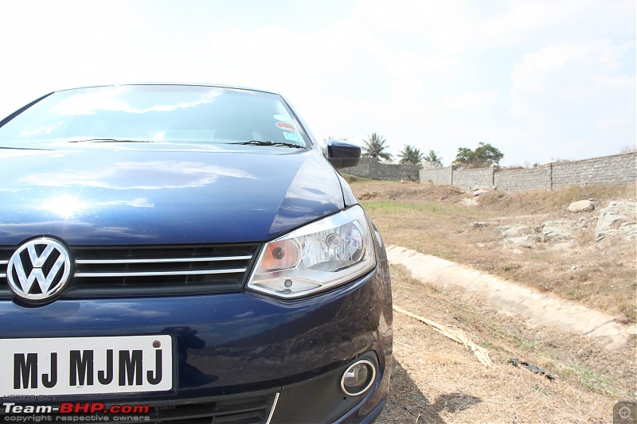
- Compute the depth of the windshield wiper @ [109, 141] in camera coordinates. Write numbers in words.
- eight feet
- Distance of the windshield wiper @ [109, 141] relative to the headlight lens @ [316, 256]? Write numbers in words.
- four feet
